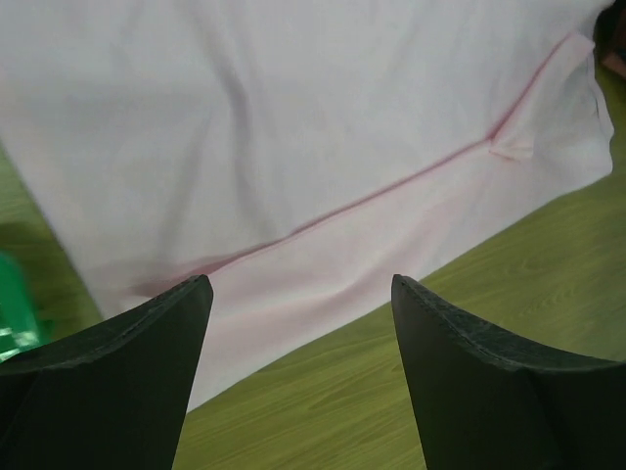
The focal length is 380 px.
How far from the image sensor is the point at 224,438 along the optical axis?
1.072 feet

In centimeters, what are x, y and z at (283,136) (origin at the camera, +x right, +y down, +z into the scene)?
(-2.5, -7.9, 29.0)

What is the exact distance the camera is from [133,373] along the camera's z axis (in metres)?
0.09

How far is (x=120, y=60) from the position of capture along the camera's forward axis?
0.23 m

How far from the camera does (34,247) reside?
0.758 feet

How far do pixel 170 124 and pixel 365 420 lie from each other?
1.119 ft

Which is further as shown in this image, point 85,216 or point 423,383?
point 85,216

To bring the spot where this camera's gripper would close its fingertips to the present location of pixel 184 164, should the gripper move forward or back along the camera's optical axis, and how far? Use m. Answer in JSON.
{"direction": "forward", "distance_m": 0.111}

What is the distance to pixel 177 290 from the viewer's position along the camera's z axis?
4.85 inches

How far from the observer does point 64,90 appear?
0.721 feet

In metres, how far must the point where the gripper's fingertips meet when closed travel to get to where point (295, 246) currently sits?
0.17

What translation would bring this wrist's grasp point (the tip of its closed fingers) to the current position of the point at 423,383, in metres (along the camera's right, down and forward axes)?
(0.037, 0.025, -0.039)

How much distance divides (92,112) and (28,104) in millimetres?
31

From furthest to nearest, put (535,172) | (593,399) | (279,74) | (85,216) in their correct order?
(535,172) → (279,74) → (85,216) → (593,399)

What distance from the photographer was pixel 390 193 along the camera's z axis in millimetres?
349

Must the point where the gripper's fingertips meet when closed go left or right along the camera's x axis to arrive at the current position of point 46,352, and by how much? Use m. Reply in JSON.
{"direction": "left", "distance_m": 0.048}

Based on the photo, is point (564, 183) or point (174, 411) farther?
point (564, 183)

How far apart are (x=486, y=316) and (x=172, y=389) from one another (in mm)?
433

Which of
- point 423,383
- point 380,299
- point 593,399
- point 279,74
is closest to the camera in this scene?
point 593,399

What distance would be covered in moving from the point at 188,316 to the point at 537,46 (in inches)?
17.58

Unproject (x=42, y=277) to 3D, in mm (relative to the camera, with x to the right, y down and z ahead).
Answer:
(-171, 23, 237)

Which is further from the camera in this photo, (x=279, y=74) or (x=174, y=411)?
(x=279, y=74)

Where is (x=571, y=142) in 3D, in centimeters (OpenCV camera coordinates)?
(31.3, -12.0, 46.2)

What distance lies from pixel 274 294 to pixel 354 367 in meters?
0.13

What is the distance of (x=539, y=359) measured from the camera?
0.07 meters

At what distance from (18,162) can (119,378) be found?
20.2 cm

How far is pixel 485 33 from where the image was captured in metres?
0.36
